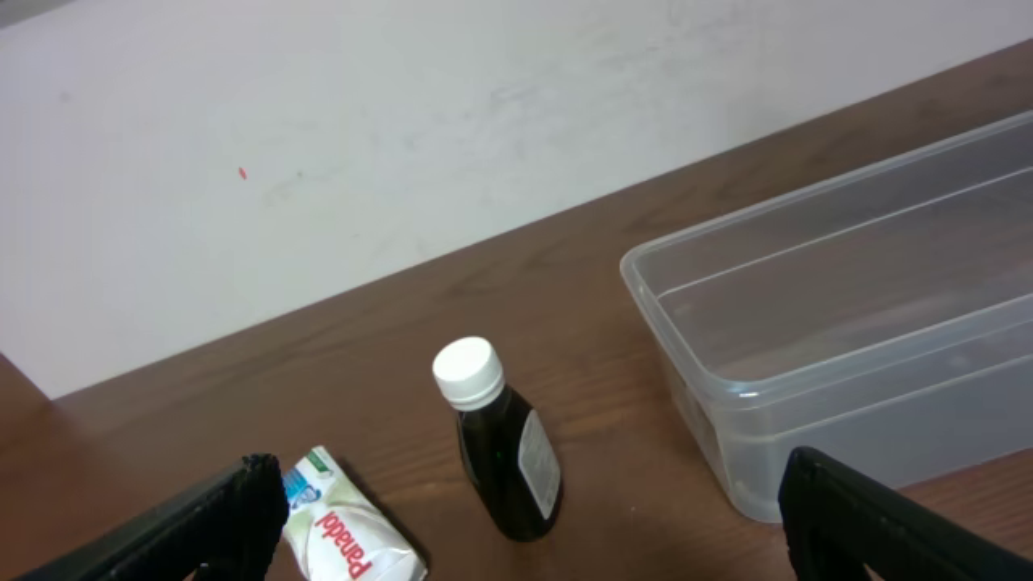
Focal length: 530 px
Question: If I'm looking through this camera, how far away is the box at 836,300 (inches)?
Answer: 13.2 inches

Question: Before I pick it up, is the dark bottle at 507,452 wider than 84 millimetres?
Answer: nope

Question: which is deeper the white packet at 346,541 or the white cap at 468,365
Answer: the white packet

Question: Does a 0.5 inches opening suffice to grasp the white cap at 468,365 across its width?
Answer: nope

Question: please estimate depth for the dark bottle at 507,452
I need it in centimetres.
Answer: 25.0 centimetres

